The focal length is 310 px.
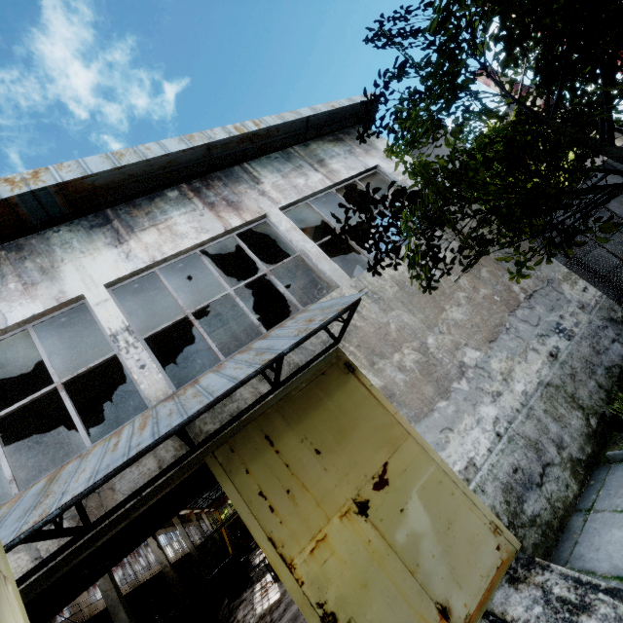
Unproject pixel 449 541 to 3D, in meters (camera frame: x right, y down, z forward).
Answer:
(1.96, 3.28, 4.44)

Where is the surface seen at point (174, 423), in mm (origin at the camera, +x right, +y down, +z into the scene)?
(-1451, 1193, 3305)

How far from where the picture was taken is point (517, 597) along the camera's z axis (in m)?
3.99

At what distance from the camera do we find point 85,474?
3.26 meters

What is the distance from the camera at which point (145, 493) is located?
424 centimetres

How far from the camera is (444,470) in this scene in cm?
494

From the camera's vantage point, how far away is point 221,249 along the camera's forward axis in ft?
34.3

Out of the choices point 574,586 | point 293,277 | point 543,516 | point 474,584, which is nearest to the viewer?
point 574,586

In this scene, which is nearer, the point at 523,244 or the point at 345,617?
the point at 345,617

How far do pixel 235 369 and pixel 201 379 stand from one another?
0.87 m

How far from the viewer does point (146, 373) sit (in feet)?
16.7

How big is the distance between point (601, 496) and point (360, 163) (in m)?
8.96

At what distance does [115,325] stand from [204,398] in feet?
9.61

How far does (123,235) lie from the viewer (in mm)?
6492

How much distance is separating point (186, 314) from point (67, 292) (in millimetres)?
2092

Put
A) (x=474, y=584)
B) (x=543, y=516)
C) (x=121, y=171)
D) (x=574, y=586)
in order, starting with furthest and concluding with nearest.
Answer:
(x=121, y=171), (x=543, y=516), (x=474, y=584), (x=574, y=586)

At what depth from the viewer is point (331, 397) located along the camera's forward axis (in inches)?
208

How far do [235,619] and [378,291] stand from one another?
55.3ft

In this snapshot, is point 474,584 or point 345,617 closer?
point 345,617

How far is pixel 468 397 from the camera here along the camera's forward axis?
225 inches

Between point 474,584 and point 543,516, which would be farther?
point 543,516

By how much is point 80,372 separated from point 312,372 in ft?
12.5

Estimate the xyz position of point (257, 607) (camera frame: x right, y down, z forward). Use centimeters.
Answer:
(-222, 1216, 1278)
